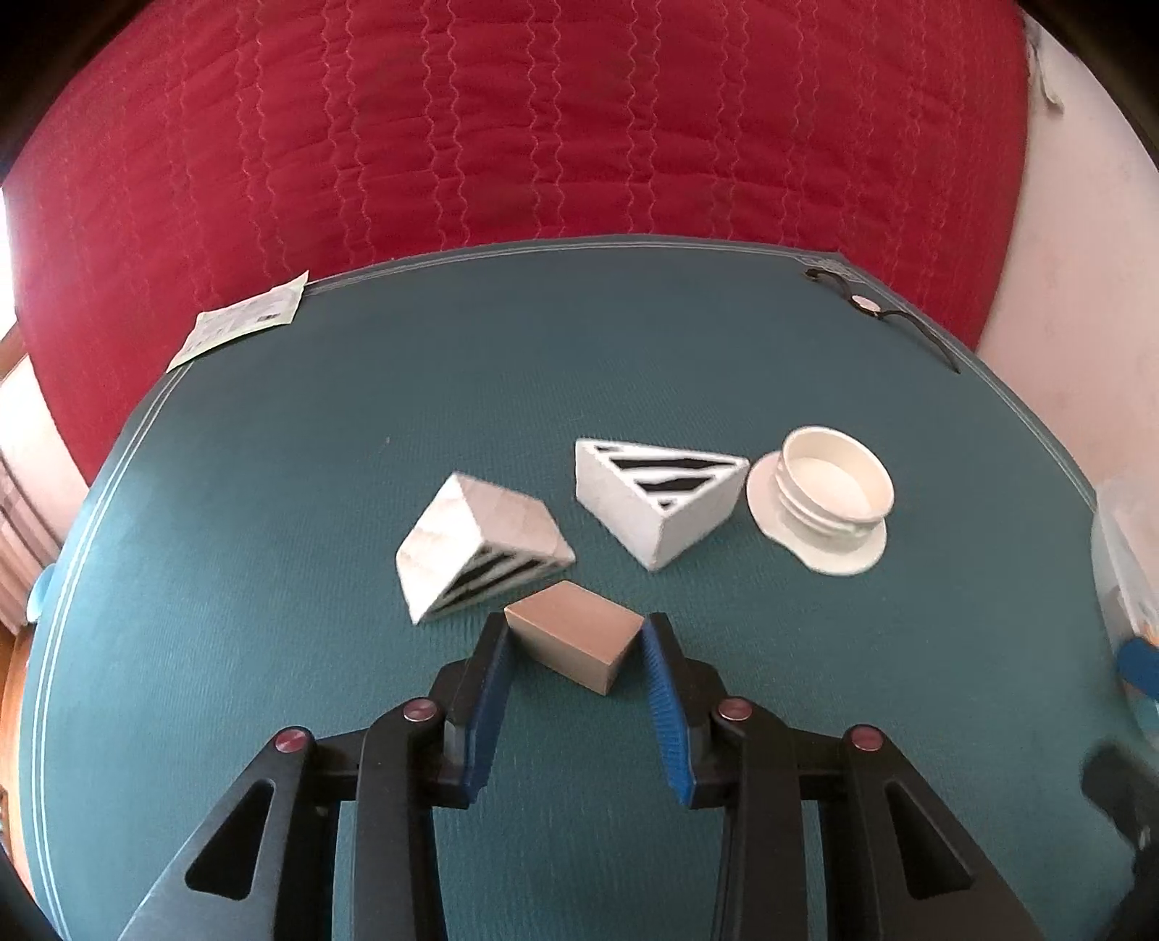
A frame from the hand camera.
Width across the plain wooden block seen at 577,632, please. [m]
roughly 0.031 m
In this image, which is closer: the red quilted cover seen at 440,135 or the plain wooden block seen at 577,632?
the plain wooden block
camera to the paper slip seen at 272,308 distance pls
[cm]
roughly 30.0 cm
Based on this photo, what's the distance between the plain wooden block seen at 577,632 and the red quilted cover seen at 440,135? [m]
roughly 0.453 m
